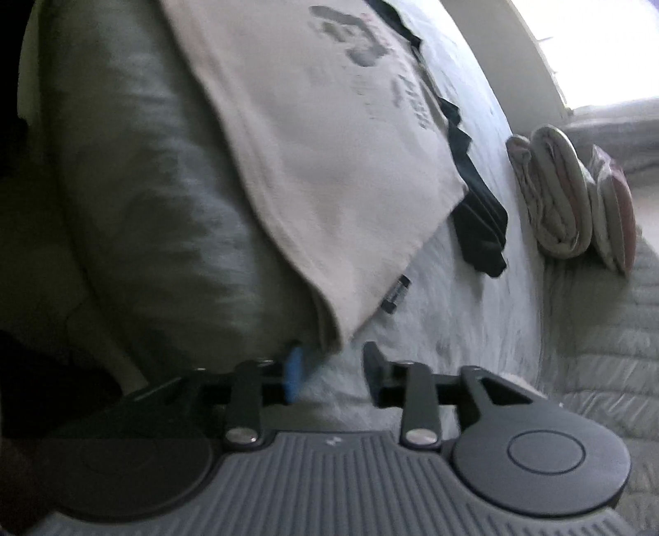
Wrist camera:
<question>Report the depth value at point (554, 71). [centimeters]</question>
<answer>159.0</answer>
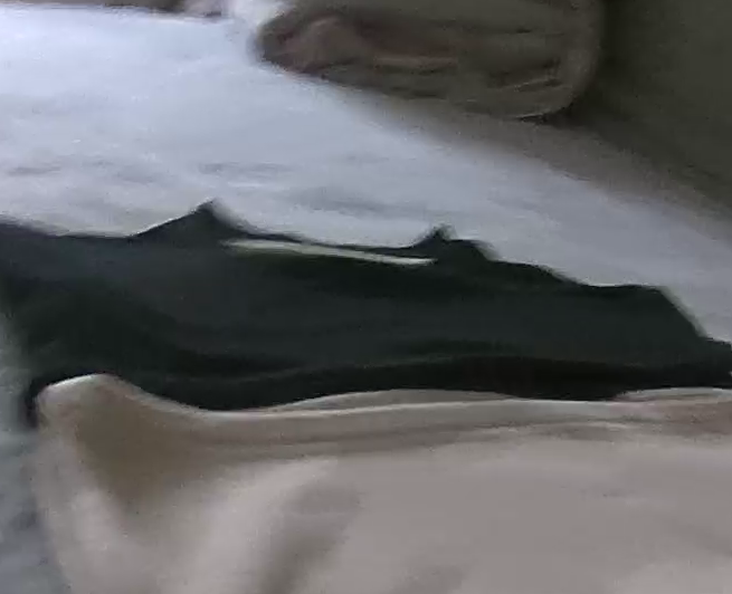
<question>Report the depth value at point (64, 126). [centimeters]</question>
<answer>60.5</answer>
